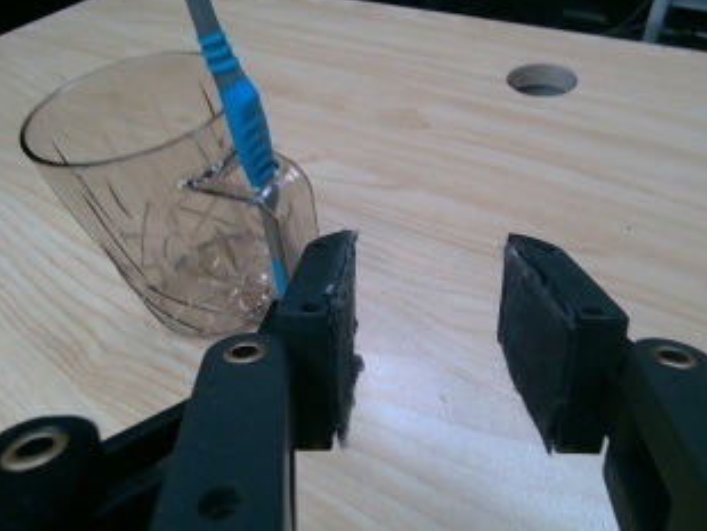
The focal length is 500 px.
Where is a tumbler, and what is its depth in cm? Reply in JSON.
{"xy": [163, 194], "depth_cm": 16.3}
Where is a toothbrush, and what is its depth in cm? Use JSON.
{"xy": [242, 121], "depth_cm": 14.3}
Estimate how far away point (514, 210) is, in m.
0.27
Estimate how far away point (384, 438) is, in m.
0.19
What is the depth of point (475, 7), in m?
1.84
